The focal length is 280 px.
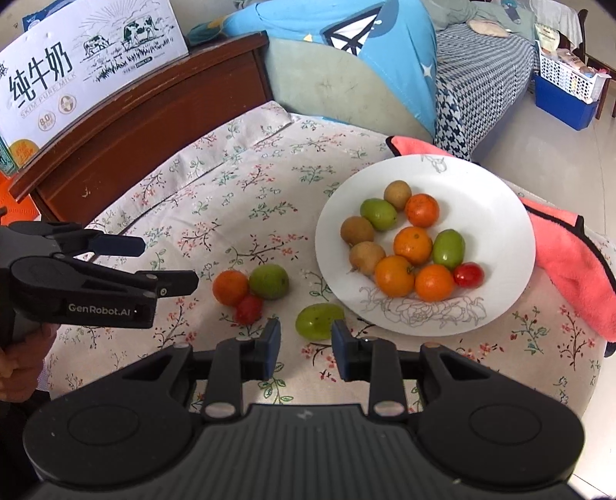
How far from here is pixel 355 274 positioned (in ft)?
0.766

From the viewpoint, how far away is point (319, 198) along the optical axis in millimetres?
321

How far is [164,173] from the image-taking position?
38.8cm

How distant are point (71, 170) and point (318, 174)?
359 mm

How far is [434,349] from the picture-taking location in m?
0.083

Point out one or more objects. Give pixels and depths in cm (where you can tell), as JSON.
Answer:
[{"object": "red tomato", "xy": [249, 310], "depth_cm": 22.4}, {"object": "milk carton box", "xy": [77, 69]}, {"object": "white plate", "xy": [481, 200], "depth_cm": 23.8}, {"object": "pink cloth", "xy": [570, 269]}, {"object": "green fruit", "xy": [270, 282], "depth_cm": 22.8}]

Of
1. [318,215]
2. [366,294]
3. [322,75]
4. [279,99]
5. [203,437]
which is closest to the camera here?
[203,437]

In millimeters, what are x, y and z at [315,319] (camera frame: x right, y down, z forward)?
(8, 42, 199)

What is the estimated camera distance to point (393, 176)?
0.288 m

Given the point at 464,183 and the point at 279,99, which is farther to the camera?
the point at 279,99

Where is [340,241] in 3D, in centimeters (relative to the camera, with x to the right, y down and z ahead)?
(3.3, -1.6, 25.8)

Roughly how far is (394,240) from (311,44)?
0.347 m

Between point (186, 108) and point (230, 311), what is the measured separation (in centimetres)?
34.8

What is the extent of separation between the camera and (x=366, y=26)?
10.95 inches

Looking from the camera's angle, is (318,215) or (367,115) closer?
(318,215)

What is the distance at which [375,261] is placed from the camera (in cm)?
21.8

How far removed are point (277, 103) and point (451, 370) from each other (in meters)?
0.569

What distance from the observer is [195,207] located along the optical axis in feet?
1.157
